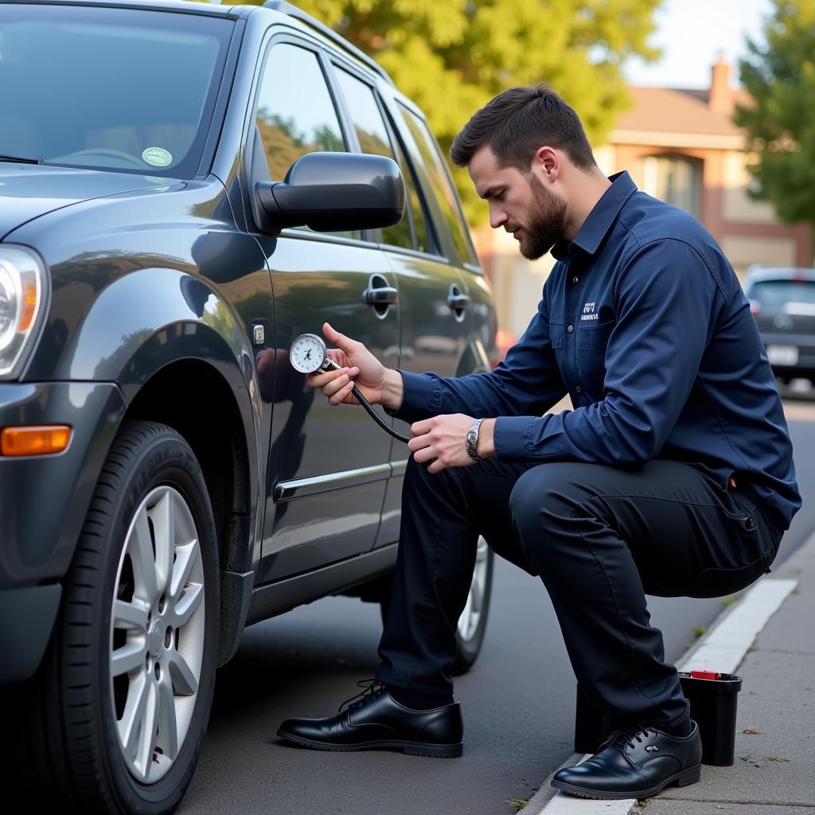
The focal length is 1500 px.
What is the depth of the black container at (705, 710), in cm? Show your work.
Edge pixels: (575, 708), (736, 723)
Actual size ≈ 38.6 cm
Size in the image = √((736 - 575)² + (723 - 708)²) = 162 px
Distance = focal length · actual size / size in the image = 1500 · 38.6 / 162 = 357.4 cm
